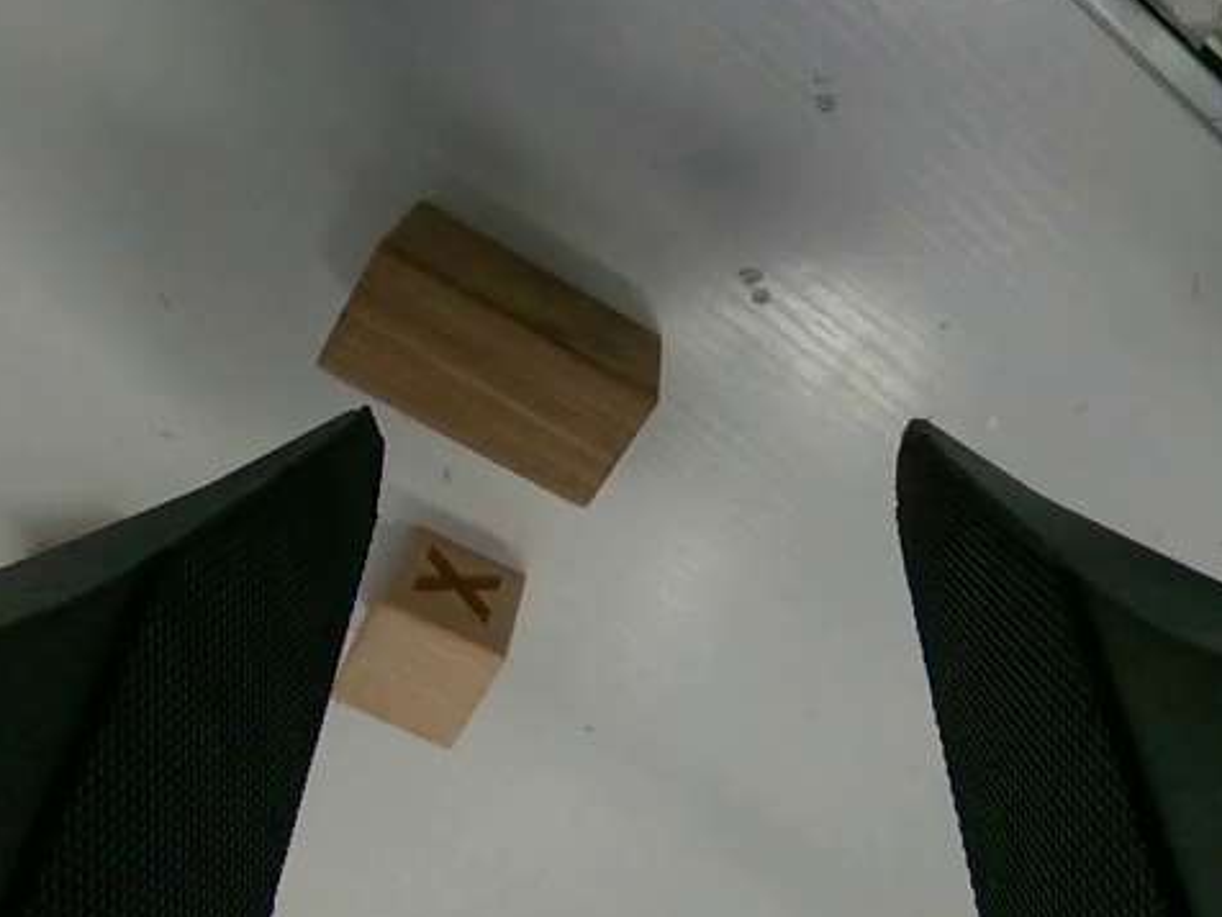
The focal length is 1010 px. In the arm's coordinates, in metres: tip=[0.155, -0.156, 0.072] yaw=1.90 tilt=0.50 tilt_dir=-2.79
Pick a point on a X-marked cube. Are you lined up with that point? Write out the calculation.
X-marked cube: pixel (432, 635)
Going straight down, the gripper lands at: (654, 279)
Offset right in the image ≈ -0.046 m
Offset up in the image ≈ -0.069 m
Image right, in the arm's axes = (cos(yaw), sin(yaw)) = (cos(1.90), sin(1.90)) = (-0.323, 0.946)
Image up, in the arm's axes = (-sin(yaw), cos(yaw)) = (-0.946, -0.323)
Move = offset right * image right + offset up * image up = -0.046 * (-0.323, 0.946) + (-0.069) * (-0.946, -0.323) = (0.080, -0.021) m
Goal = tip + move = (0.155, -0.156) + (0.080, -0.021) = (0.235, -0.177) m
Length of the move = sqrt(0.080^2 + (-0.021)^2) = 0.083 m
Lined up (within 0.02 m)? 0.083 >= 0.02, so no
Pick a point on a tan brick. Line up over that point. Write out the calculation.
Tan brick: pixel (494, 353)
Going straight down, the gripper lands at: (654, 279)
Offset right in the image ≈ -0.029 m
Offset up in the image ≈ -0.005 m
Image right, in the arm's axes = (cos(yaw), sin(yaw)) = (cos(1.90), sin(1.90)) = (-0.323, 0.946)
Image up, in the arm's axes = (-sin(yaw), cos(yaw)) = (-0.946, -0.323)
Move = offset right * image right + offset up * image up = -0.029 * (-0.323, 0.946) + (-0.005) * (-0.946, -0.323) = (0.014, -0.026) m
Goal = tip + move = (0.155, -0.156) + (0.014, -0.026) = (0.169, -0.182) m
Length of the move = sqrt(0.014^2 + (-0.026)^2) = 0.030 m
Lined up to begin with (within 0.02 m)? 0.030 >= 0.02, so no
